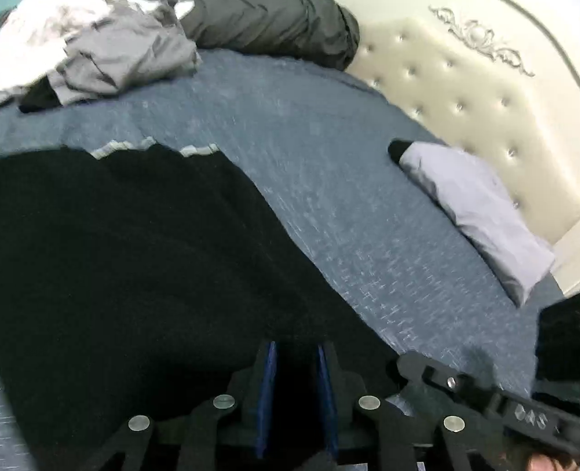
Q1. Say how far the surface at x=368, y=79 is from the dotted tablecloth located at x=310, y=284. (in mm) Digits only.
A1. not in view

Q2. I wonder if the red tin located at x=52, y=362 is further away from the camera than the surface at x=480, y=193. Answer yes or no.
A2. not found

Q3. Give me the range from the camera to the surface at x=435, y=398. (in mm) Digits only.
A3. 193

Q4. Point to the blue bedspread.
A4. x=317, y=154

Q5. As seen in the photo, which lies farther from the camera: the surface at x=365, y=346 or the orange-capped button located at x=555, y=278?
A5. not in view

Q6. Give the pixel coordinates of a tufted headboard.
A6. x=477, y=113

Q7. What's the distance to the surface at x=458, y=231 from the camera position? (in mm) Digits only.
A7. 408

